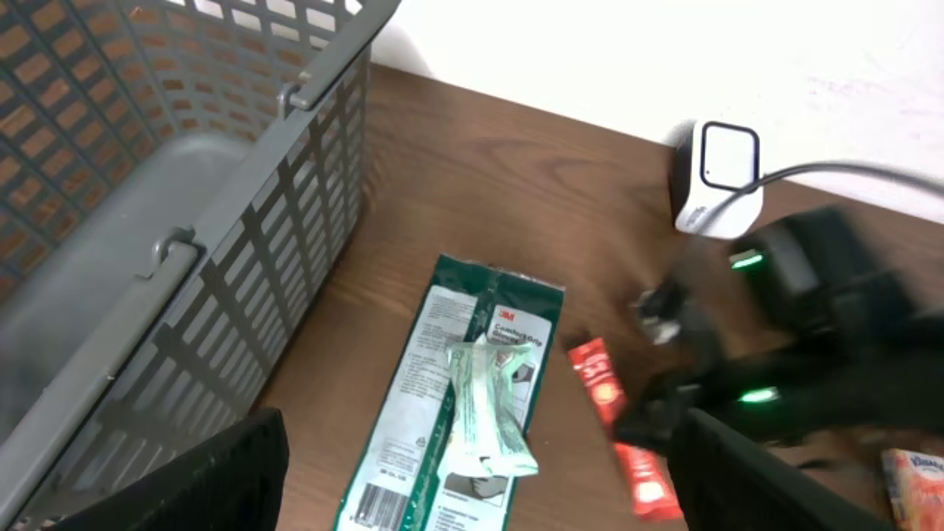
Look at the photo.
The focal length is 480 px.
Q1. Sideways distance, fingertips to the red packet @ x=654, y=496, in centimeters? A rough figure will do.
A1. Around 15 centimeters right.

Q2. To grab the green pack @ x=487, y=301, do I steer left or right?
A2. Easy: right.

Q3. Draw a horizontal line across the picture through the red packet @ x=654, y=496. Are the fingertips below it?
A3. No.

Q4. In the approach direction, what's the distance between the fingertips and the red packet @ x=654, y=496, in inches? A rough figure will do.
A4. Approximately 8 inches.

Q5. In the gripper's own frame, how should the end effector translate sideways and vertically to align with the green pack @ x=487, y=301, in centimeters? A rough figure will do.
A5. It's 1 centimeter right and 18 centimeters down in the gripper's frame.

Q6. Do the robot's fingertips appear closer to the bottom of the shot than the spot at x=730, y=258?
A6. Yes.

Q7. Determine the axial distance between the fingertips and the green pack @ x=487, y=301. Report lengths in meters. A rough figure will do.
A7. About 0.36 meters along the axis.

